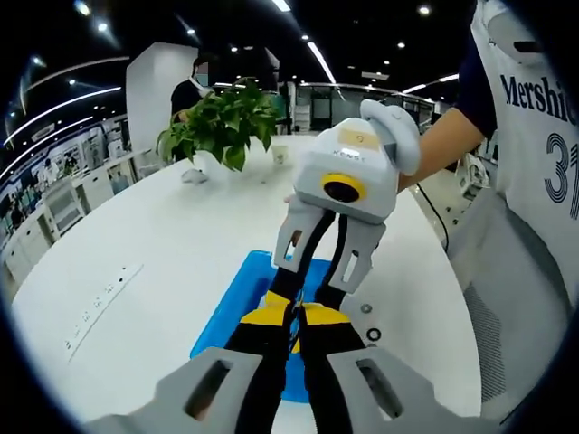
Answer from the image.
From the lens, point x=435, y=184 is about 2.839 meters away.
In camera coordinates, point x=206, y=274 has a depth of 0.273 meters.
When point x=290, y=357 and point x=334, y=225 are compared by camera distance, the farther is point x=334, y=225.
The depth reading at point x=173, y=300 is 0.221 meters.
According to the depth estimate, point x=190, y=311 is 0.211 meters from the camera.
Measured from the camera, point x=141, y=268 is 0.267 meters away.
